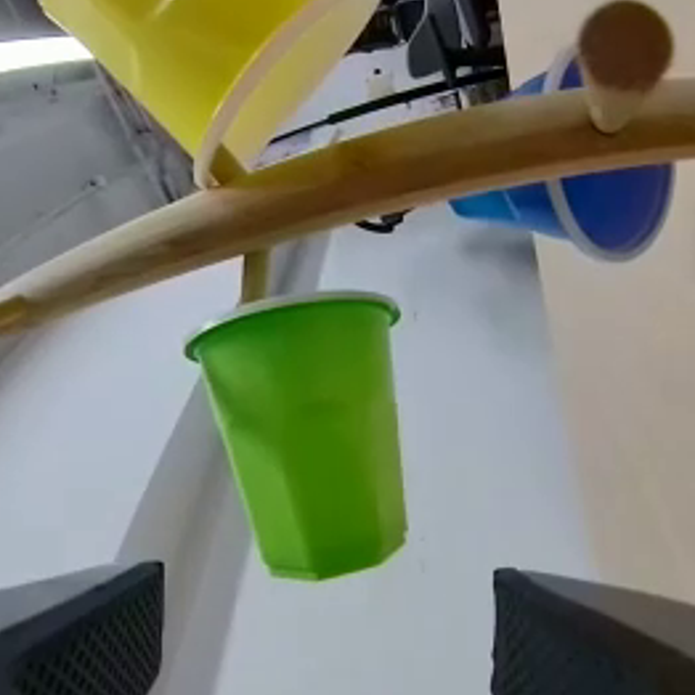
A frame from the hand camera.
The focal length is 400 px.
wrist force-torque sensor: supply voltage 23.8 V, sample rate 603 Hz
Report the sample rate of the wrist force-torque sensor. The sample rate is 603 Hz.
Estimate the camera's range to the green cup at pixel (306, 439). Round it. 10 cm.
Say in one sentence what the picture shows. The picture shows green, yellow and blue cups around a wooden rack with pegs, seen from between two dark gripper fingers.
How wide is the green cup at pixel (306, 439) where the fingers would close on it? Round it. 5 cm.
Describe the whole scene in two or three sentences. A green cup hangs upright from a peg on a curved wooden rack, with a yellow cup above it and a blue cup to the upper right. Two dark textured gripper fingers reach in from the bottom corners. Behind them are pale surfaces, a bright light at the upper left and some dark equipment near the top.
